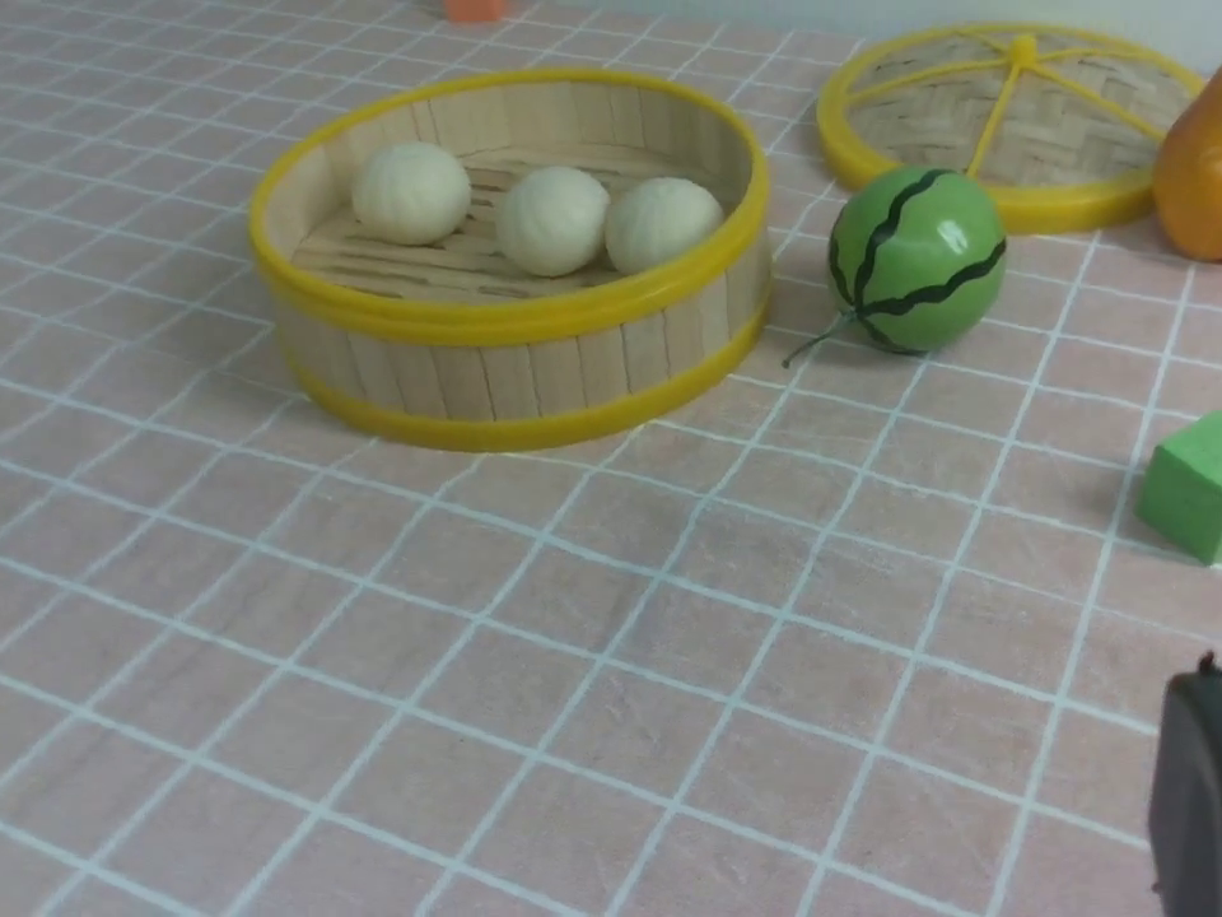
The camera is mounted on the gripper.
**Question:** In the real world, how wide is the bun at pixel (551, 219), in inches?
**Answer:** 1.9 in.

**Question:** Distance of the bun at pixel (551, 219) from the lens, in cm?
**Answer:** 49.1 cm.

